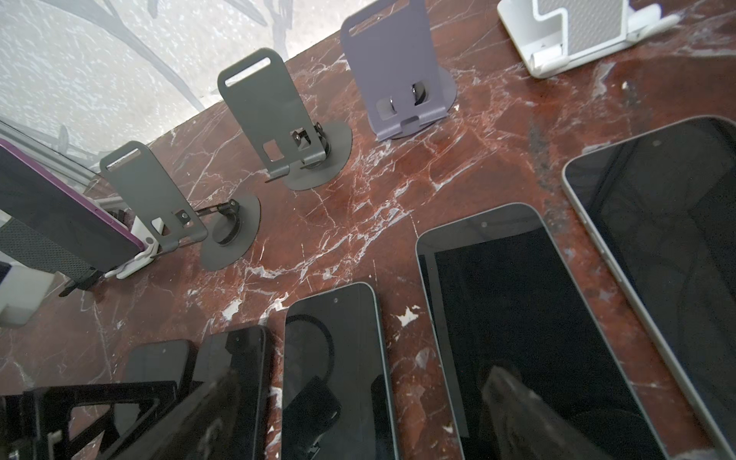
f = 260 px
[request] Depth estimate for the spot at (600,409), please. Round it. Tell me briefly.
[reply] Roughly 10 cm.
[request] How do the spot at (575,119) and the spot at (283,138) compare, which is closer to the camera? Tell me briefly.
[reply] It's the spot at (575,119).
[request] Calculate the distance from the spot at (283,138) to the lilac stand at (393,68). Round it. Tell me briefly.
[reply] It's about 10 cm.
